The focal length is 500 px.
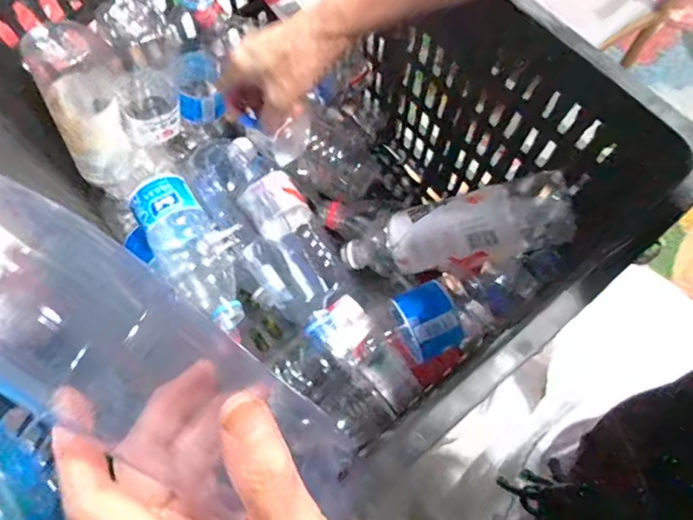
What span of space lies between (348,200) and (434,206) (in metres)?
0.134

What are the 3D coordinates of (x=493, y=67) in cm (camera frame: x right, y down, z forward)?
(12.4, -16.3, 42.7)

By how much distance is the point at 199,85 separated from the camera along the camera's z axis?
1.786 feet

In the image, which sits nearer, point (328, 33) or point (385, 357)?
point (328, 33)

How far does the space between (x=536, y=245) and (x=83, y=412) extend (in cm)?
35.4

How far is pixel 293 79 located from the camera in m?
0.398

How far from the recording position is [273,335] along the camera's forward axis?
0.555 meters

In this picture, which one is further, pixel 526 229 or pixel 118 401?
pixel 526 229

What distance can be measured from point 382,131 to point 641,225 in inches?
13.96

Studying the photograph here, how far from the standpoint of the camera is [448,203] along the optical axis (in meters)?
0.449

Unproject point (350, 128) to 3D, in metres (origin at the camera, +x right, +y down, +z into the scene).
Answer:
(0.006, -0.169, 0.649)

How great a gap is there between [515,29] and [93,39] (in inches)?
14.99

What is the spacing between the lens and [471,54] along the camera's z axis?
43.8 cm

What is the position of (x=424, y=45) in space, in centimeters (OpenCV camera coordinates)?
(7.4, -20.4, 48.1)

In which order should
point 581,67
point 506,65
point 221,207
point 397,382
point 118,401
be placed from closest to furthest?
1. point 118,401
2. point 581,67
3. point 506,65
4. point 397,382
5. point 221,207

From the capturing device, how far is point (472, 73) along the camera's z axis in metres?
0.451

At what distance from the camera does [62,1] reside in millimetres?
448

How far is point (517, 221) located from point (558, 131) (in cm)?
7.9

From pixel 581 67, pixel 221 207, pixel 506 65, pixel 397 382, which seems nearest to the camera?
pixel 581 67

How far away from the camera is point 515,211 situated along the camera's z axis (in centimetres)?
42.1

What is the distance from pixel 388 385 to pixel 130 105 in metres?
0.386

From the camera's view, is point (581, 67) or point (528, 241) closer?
point (581, 67)

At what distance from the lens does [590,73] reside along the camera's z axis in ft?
1.166
